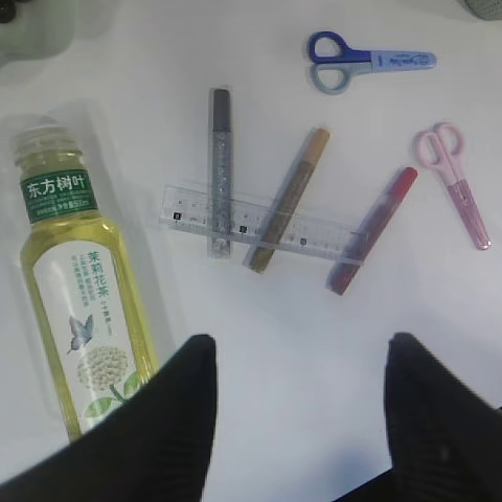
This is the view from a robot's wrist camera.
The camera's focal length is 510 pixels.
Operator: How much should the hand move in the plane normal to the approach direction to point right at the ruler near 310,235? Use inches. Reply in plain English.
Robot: The sideways and vertical offset from the gripper's axis to the ruler near 310,235 is 0.4 inches to the right and 3.1 inches down.
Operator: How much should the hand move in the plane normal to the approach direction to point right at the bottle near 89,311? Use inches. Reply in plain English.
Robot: It's 5.0 inches to the left and 3.3 inches down in the gripper's frame.
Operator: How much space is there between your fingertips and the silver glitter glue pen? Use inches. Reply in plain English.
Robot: That's about 11.6 inches.
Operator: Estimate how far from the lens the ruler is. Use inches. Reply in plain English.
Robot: Its depth is about 16.5 inches.
